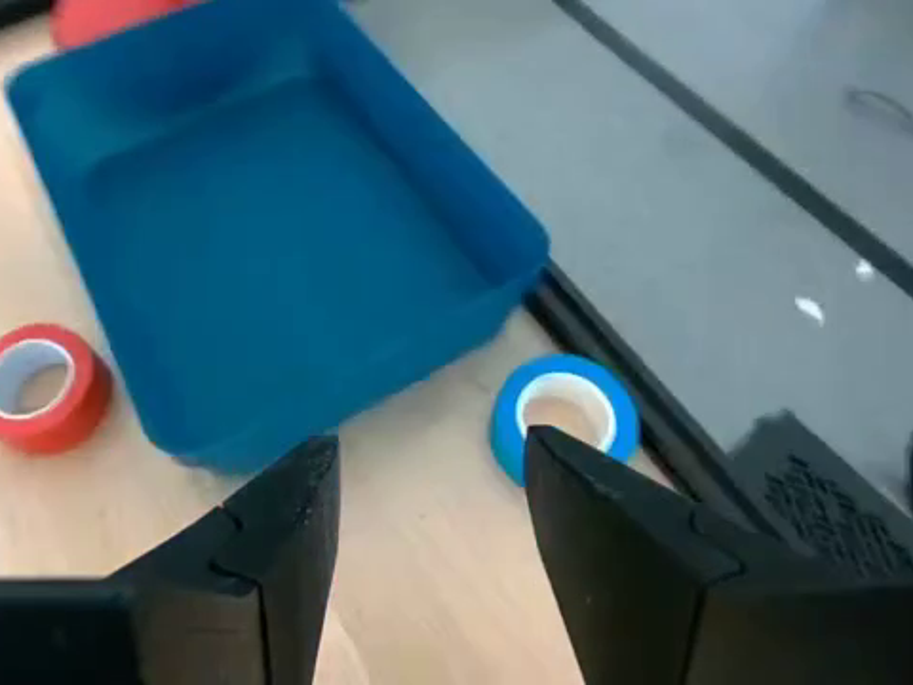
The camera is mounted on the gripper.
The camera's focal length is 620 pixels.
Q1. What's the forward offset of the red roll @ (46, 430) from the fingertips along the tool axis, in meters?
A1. around 0.154 meters

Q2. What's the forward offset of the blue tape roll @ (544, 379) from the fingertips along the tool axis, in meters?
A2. around 0.163 meters

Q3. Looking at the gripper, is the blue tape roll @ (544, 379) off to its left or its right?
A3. right

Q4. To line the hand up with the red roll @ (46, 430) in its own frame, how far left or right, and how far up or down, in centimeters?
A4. left by 16.0 centimeters, down by 8.0 centimeters

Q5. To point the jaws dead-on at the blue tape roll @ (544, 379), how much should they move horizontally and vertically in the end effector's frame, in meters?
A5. right by 0.069 meters, down by 0.059 meters

